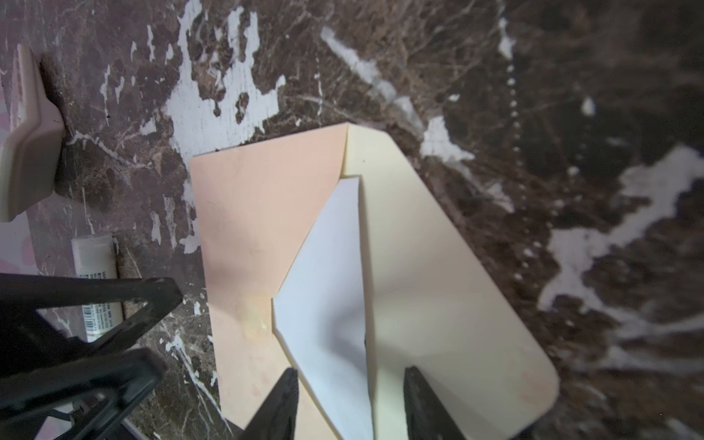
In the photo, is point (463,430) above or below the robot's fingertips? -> Below
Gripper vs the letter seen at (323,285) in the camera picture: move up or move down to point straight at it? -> up
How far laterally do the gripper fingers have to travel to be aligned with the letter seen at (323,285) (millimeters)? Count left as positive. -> 10
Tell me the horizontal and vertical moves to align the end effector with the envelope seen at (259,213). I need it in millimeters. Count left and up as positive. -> [45, 34]
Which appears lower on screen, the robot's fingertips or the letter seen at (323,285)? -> The robot's fingertips
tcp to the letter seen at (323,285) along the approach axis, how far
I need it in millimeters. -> 24
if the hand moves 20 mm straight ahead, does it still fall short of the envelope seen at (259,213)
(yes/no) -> Yes
